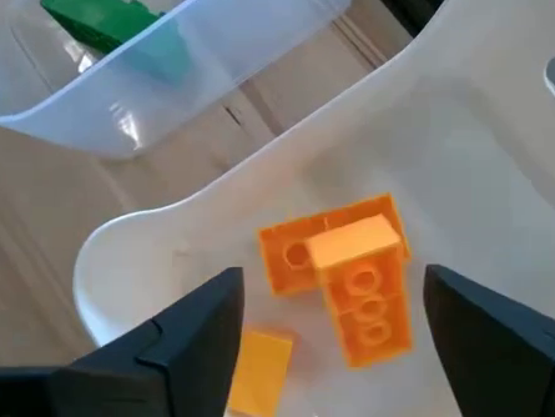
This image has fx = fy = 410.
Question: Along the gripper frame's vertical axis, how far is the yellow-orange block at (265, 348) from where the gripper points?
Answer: down: 5.6 cm

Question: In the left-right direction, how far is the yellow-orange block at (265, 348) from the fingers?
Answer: left: 2.5 cm

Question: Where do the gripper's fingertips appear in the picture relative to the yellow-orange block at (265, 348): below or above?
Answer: above

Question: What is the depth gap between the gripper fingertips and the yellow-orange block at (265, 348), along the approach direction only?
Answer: 4.2 cm

